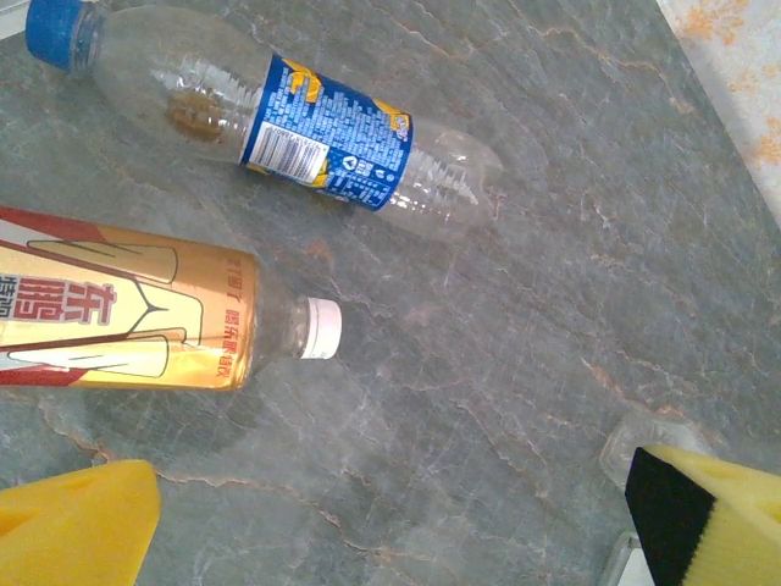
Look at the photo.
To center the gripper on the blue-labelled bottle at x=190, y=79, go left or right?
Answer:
left
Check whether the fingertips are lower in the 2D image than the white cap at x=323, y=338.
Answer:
yes
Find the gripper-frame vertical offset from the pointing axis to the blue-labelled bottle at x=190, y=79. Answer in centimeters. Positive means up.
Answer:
7
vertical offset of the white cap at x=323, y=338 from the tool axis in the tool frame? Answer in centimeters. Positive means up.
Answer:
-5
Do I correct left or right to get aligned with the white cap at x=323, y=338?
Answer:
left
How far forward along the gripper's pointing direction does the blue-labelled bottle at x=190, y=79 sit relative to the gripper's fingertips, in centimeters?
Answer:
16
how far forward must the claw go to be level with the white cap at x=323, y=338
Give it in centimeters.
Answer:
13
